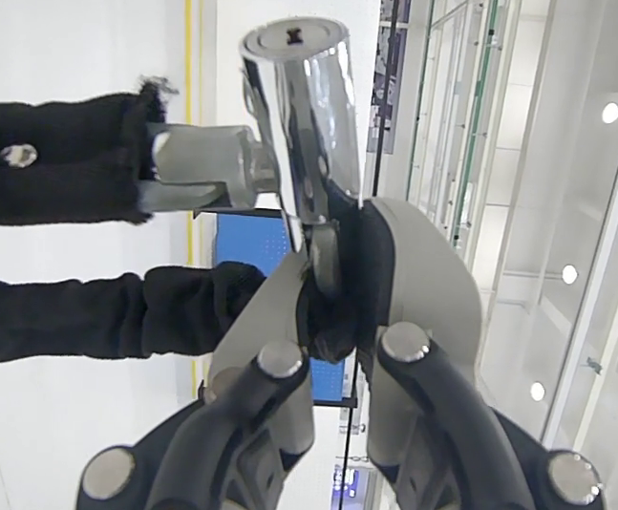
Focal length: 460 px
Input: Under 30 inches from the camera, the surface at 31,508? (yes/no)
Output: No.
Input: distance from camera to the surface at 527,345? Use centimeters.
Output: Estimated at 500.1 centimeters.
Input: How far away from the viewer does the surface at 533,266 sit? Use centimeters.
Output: Depth: 476.1 centimeters.
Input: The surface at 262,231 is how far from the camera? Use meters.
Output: About 3.039 meters.
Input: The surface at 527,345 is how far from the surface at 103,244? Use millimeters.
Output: roughly 4638 millimeters
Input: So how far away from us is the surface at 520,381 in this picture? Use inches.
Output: The surface at 520,381 sits about 199.9 inches away.
